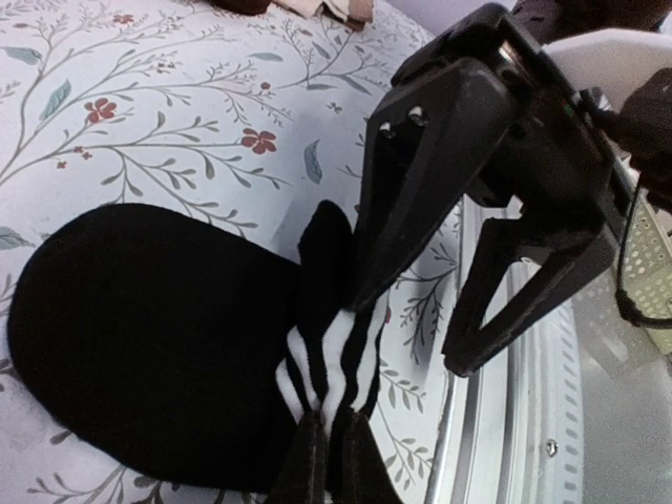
Operator: Compute the lateral displacement of the socks near 159,336 from the center of the fingertips.
Robot: left 4.9 centimeters
Operator: What's the remaining forward stroke to the socks near 159,336?
Robot: 0.8 centimeters
Operator: you need to point at the socks near 159,336 - up or down in your camera picture?
Robot: up
